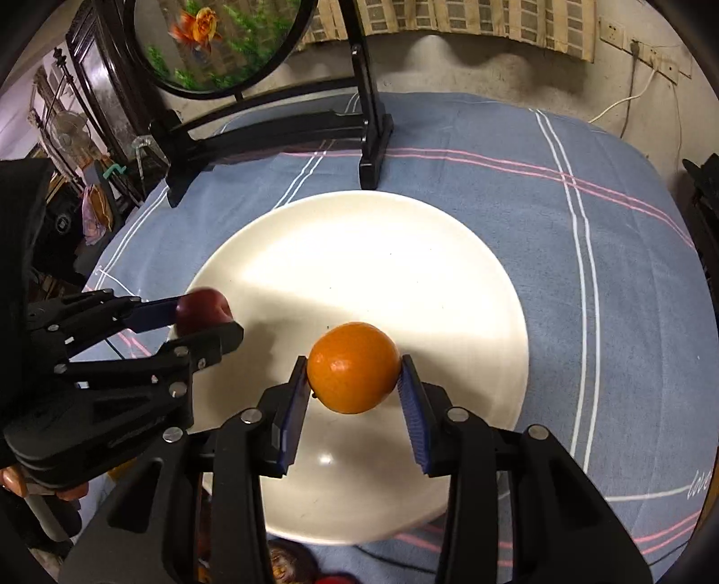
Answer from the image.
Suppose a light puff of air blows the apple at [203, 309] slightly toward the camera's left. Do the apple and the small orange fruit at [353, 364] end up further apart or closer together?
further apart
In the horizontal range covered by the apple and the small orange fruit at [353, 364], is the apple at the right or left end?
left
A helper must lay a rope straight from the camera to one object. Which requires the shortest rope, the apple or the small orange fruit at [353, 364]?
the small orange fruit
